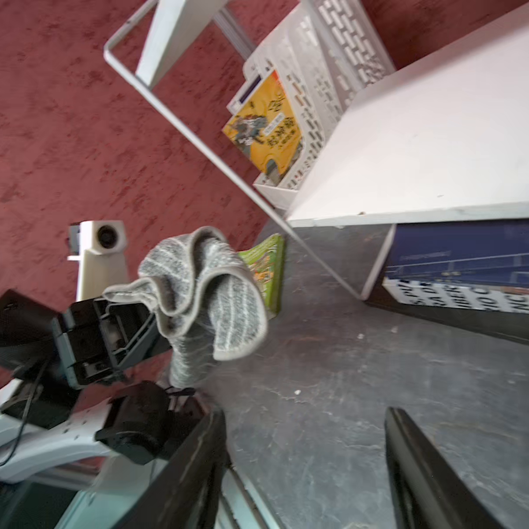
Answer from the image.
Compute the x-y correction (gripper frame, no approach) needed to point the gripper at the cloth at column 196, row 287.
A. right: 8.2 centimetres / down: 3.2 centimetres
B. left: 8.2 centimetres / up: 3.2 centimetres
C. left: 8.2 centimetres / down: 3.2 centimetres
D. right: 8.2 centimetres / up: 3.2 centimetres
C. left: 8.2 centimetres / down: 3.2 centimetres
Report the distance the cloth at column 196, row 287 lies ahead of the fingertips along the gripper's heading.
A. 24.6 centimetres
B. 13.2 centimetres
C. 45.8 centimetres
B. 13.2 centimetres
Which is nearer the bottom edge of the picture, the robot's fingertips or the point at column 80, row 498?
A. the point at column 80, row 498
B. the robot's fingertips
A. the point at column 80, row 498
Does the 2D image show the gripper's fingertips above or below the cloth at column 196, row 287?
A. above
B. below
B. below
